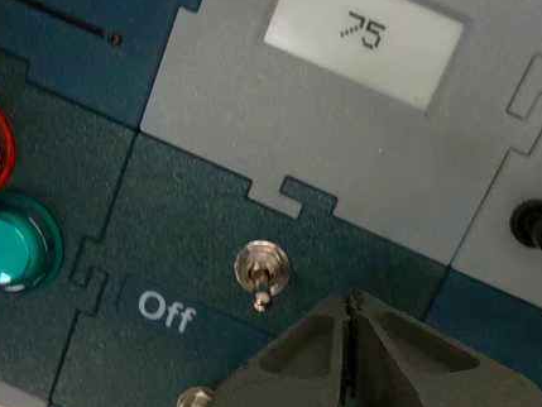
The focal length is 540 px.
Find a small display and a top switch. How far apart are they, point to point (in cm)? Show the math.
Small display: pixel (364, 30), depth ≈ 14.4 cm
Top switch: pixel (262, 271), depth ≈ 15.8 cm
Difference in the image plane ≈ 7.2 cm
Depth difference = 15.8 − 14.4 = 1.4 cm
Distance = √(difference in the image plane² + depth difference²) = √(7.2² + 1.4²) = 7.3 cm
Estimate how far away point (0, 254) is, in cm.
16.2
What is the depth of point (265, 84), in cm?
15.0
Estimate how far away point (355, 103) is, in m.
0.148
